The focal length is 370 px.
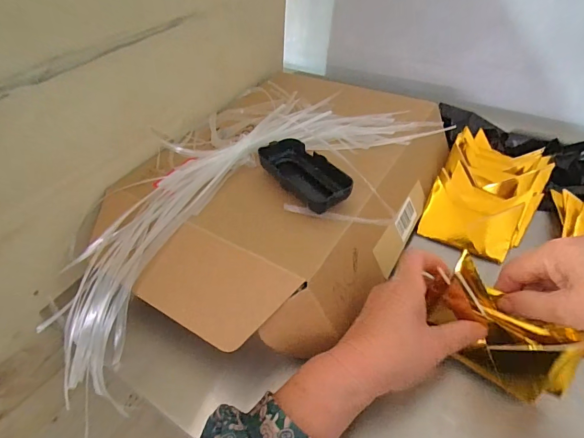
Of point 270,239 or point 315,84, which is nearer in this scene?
point 270,239

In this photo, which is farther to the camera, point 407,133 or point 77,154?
point 407,133

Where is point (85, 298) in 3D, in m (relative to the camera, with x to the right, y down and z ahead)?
(-0.204, 0.078, 0.355)

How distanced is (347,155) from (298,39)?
1.183ft

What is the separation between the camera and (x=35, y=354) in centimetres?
41.2

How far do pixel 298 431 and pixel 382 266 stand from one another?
0.187 m

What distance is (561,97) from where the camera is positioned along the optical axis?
540 mm

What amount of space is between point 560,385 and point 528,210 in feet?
0.666

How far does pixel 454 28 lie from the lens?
0.560 m

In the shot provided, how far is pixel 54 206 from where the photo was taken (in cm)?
37.3

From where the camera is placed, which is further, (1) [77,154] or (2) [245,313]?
(1) [77,154]

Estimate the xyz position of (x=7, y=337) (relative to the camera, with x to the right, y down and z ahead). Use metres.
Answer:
(-0.298, 0.124, 0.374)

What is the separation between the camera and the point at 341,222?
0.346m

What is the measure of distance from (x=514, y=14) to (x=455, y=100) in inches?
5.33

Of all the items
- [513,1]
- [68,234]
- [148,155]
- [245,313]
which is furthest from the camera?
[513,1]

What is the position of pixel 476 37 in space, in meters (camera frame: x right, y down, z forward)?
(0.268, -0.264, 0.550)

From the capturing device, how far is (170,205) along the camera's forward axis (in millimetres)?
366

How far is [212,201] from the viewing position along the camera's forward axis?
369mm

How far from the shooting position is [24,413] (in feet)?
1.390

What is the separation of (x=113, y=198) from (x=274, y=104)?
23.5cm

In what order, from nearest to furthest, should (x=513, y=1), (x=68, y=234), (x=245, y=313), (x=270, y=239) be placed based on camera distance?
(x=245, y=313)
(x=270, y=239)
(x=68, y=234)
(x=513, y=1)

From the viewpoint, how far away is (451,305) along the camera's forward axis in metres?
0.330

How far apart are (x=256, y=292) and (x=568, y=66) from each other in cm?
52.8
